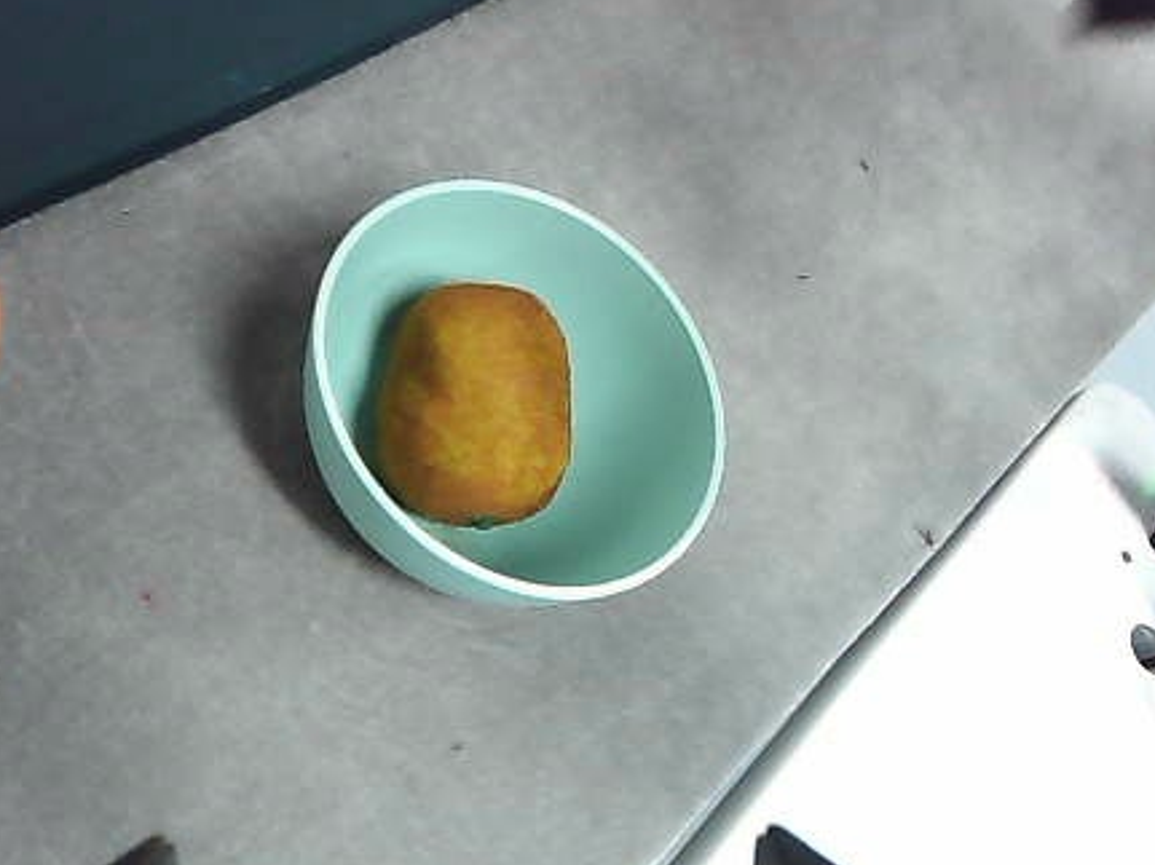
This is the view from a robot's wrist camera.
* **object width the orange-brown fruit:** 5.3 cm
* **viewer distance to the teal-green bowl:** 34.3 cm
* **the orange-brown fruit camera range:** 32.2 cm
